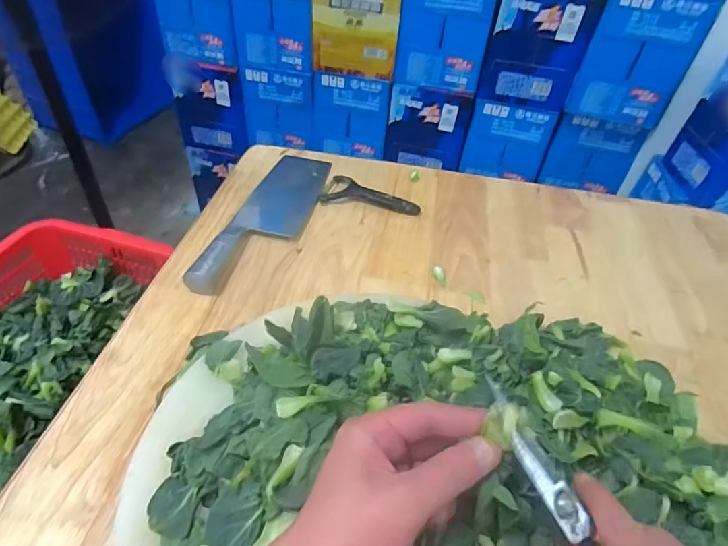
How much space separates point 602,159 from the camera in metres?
1.293

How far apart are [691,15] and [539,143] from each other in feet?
1.372

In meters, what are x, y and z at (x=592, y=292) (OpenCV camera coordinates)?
(0.283, 0.024, 0.573)

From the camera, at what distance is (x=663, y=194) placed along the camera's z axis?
1143 mm

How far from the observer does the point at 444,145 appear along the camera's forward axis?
1361 millimetres

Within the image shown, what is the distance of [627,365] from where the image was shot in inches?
17.82

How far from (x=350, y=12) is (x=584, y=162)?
0.755 meters

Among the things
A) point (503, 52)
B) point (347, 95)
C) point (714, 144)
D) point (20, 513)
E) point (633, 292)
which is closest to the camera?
point (20, 513)

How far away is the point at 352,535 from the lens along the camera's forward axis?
0.233 m

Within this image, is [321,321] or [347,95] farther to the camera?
[347,95]

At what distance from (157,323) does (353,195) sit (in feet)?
1.027

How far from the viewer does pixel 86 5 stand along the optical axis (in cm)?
177.9

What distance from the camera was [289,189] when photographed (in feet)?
2.234

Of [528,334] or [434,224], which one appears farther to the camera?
[434,224]

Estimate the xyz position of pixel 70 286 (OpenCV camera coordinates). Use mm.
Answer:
(-510, 23, 804)

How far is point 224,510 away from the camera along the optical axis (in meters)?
0.312

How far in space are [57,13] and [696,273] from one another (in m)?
2.076

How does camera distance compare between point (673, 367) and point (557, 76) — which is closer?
point (673, 367)

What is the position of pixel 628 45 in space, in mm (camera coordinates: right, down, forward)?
(619, -532, 1083)

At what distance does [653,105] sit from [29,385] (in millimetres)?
1397

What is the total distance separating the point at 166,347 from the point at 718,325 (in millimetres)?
630

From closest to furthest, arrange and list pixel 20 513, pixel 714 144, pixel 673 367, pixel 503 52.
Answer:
pixel 20 513 → pixel 673 367 → pixel 714 144 → pixel 503 52

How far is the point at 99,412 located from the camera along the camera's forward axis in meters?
0.422
